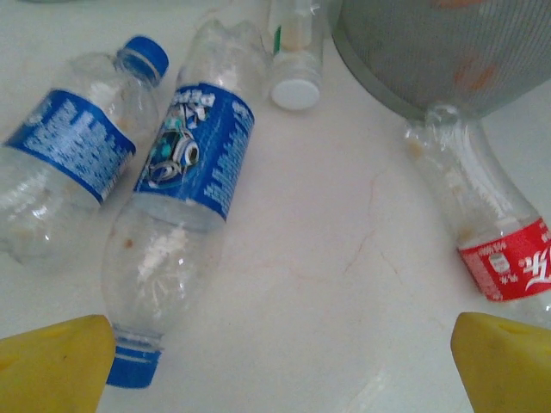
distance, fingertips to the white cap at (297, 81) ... 20.5 centimeters
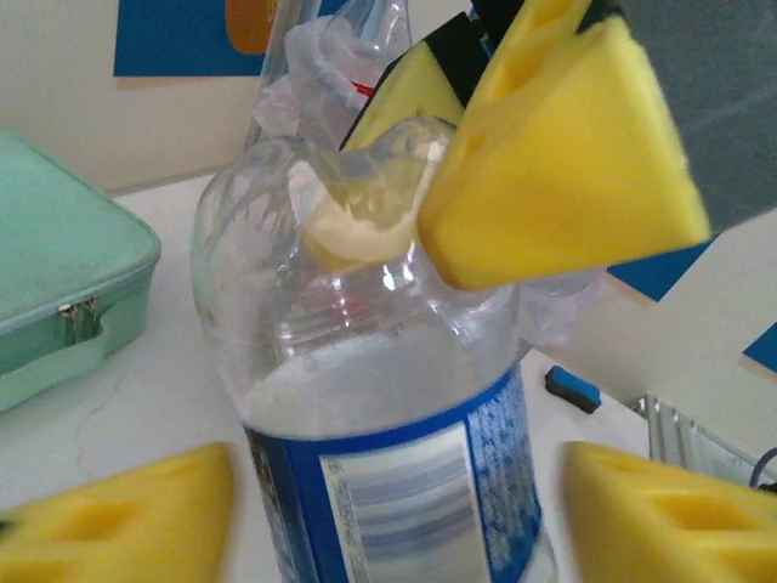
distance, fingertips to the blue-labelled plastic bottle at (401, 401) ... 2.4 centimeters
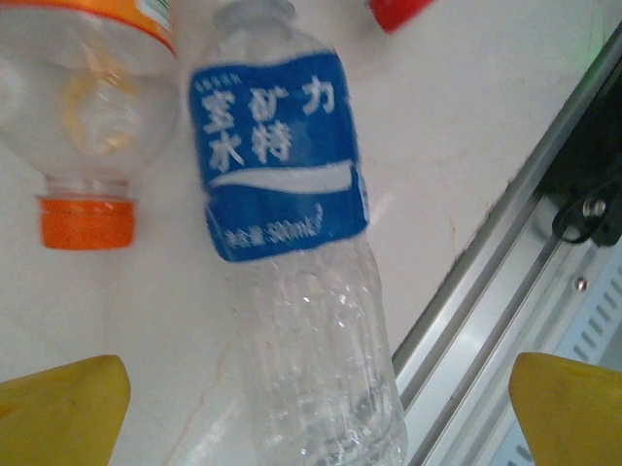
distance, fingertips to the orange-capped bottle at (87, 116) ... 10.6 centimeters
